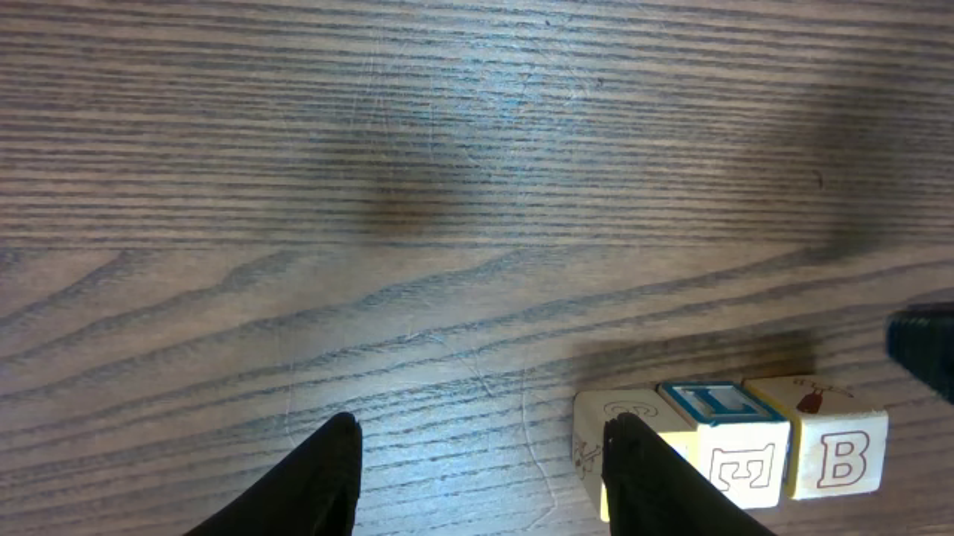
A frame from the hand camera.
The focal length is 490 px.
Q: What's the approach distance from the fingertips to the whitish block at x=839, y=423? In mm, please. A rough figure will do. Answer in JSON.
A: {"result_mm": 44}
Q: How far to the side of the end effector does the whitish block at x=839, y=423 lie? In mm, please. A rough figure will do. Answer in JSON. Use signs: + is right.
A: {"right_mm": 115}
